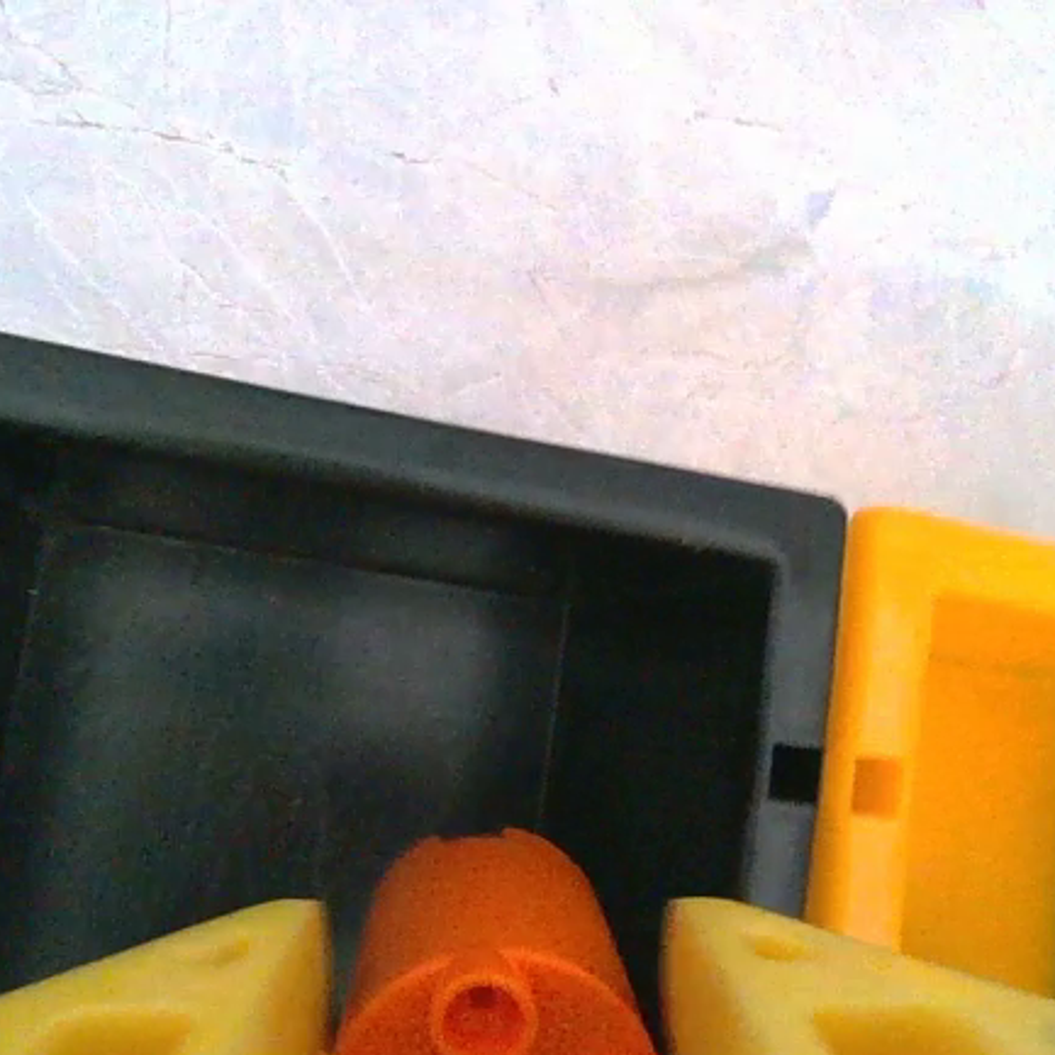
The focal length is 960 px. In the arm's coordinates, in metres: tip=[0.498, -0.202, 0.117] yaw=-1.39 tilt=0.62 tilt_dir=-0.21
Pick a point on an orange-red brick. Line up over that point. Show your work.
Orange-red brick: at (490, 1012)
Going straight down, the gripper lands at: (496, 949)
Gap right in the image ≈ -0.002 m
Gap up in the image ≈ -0.004 m
Image right, in the arm's axes = (cos(yaw), sin(yaw)) = (cos(-1.39), sin(-1.39)) = (0.180, -0.984)
Image up, in the arm's axes = (-sin(yaw), cos(yaw)) = (0.984, 0.180)
Move = gap right × image right + gap up × image up = -0.002 × (0.180, -0.984) + (-0.004) × (0.984, 0.180) = (-0.004, 0.001) m
Target = tip + move = (0.498, -0.202) + (-0.004, 0.001) = (0.494, -0.201) m
Length of the move = √((-0.004)² + 0.001²) = 0.004 m
Lined up before moving (within 0.02 m)? 0.004 < 0.02, so yes
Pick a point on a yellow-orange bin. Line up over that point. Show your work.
Yellow-orange bin: at (990, 732)
Going straight down, the gripper lands at: (496, 949)
Gap right in the image ≈ 0.135 m
Gap up in the image ≈ 0.015 m
Image right, in the arm's axes = (cos(yaw), sin(yaw)) = (cos(-1.39), sin(-1.39)) = (0.180, -0.984)
Image up, in the arm's axes = (-sin(yaw), cos(yaw)) = (0.984, 0.180)
Move = gap right × image right + gap up × image up = 0.135 × (0.180, -0.984) + 0.015 × (0.984, 0.180) = (0.039, -0.130) m
Target = tip + move = (0.498, -0.202) + (0.039, -0.130) = (0.537, -0.332) m
Length of the move = √(0.039² + (-0.130)²) = 0.136 m
Lined up before moving (within 0.02 m)? 0.136 ≥ 0.02, so no
